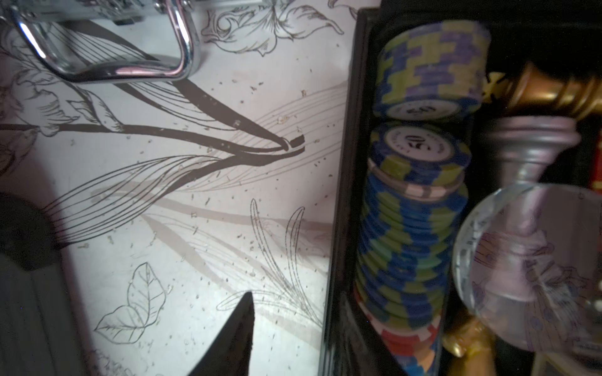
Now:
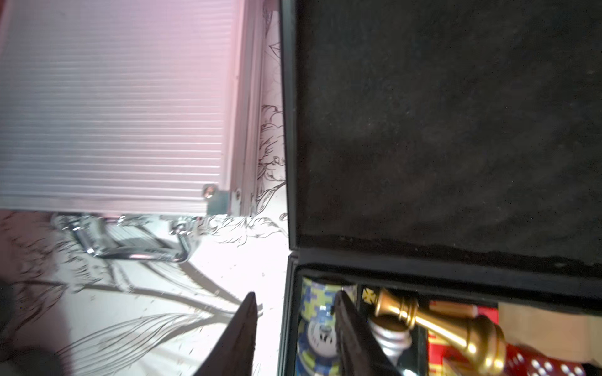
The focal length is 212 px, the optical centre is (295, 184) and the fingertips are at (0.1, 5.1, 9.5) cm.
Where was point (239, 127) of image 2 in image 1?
out of view
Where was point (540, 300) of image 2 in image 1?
out of view
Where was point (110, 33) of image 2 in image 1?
out of view
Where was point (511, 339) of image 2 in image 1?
out of view
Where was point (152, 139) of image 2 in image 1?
out of view
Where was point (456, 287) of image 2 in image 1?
out of view
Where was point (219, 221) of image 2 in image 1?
[233, 20]
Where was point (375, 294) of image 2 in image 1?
[508, 79]
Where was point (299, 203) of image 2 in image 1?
out of view
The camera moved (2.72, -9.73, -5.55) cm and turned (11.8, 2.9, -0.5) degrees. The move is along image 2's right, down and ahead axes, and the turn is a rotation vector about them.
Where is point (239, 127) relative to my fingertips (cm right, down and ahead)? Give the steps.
In image 1: out of view, so can't triangulate
Estimated depth ≈ 14.7 cm
Right of the camera ≈ -3.9 cm
Down from the camera ≈ -3.7 cm
Offset = (right, down, depth) - fingertips = (-3.9, -3.7, 14.7) - (0.1, 5.1, 9.5) = (-4.0, -8.8, 5.2) cm
Between the fingers? no
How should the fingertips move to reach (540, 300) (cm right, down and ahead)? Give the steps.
In image 1: out of view, so can't triangulate
Estimated depth ≈ 13.8 cm
Right of the camera ≈ 16.0 cm
Down from the camera ≈ 7.0 cm
Offset = (right, down, depth) - fingertips = (16.0, 7.0, 13.8) - (0.1, 5.1, 9.5) = (15.9, 1.9, 4.3) cm
Between the fingers? no
